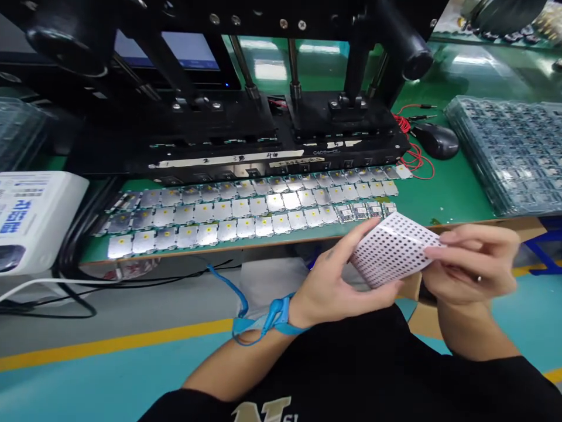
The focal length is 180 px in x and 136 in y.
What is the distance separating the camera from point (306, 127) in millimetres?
241

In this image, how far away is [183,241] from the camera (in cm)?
27.2

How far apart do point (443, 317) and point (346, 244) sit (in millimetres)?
224

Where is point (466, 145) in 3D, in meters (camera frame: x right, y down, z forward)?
(0.339, -0.166, 0.253)

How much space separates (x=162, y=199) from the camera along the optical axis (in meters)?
0.301

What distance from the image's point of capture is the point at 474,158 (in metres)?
0.238

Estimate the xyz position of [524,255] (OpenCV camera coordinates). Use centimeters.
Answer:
(134.3, 34.7, 66.9)

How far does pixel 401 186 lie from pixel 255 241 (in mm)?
244

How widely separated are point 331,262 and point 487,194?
32.3 cm

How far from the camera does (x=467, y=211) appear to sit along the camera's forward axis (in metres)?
0.222

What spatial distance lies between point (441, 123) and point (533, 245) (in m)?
1.195

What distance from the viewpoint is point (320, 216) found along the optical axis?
25.4cm

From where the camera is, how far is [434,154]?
0.863 feet

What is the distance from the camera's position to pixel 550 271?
24.86 inches

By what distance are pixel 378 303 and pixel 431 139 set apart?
35.5cm

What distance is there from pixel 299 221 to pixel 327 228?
4.0 cm

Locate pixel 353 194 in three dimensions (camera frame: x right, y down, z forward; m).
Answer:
(0.107, -0.032, 0.259)

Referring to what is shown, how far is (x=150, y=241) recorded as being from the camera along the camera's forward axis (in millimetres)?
279
